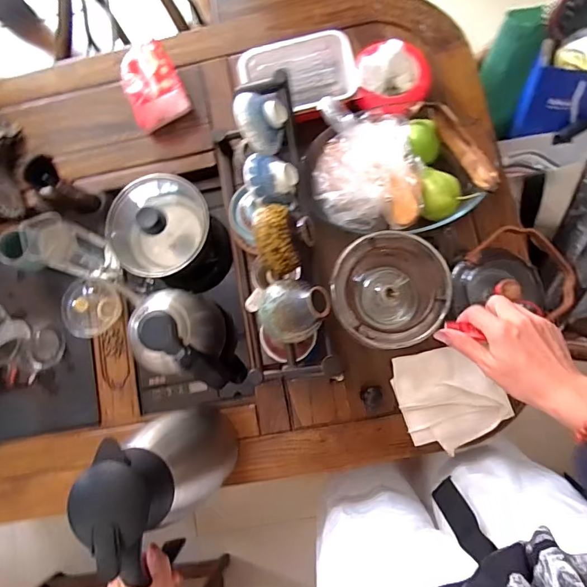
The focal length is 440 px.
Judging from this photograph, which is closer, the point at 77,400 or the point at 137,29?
the point at 77,400

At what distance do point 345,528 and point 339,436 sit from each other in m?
0.125

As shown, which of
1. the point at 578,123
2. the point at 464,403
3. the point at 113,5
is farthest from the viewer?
the point at 113,5

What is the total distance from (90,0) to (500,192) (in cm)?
120.1

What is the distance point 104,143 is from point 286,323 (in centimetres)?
54.3

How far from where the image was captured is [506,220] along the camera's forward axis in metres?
0.714

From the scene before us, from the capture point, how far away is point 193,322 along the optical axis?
639 millimetres

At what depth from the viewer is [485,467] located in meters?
0.642

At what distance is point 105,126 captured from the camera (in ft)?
2.639

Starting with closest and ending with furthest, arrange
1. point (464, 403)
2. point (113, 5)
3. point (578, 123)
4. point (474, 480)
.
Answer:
point (474, 480) < point (464, 403) < point (578, 123) < point (113, 5)

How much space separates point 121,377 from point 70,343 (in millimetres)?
111

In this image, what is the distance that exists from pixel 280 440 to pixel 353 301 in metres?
0.250

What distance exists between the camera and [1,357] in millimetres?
724

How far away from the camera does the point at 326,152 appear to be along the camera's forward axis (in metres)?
0.698

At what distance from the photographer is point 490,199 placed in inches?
27.75

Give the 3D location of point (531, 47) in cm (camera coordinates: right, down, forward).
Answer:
(41.4, -42.8, 76.4)

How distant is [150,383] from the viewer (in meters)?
0.756

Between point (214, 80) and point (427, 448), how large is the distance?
71.7cm

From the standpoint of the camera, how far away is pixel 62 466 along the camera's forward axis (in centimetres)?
72.2

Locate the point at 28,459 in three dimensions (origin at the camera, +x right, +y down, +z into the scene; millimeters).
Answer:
(-424, 265, 704)

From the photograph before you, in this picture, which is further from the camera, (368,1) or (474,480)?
(368,1)

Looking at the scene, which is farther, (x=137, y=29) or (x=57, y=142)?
(x=137, y=29)

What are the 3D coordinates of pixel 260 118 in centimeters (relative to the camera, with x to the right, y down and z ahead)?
(-4.2, -22.1, 55.6)
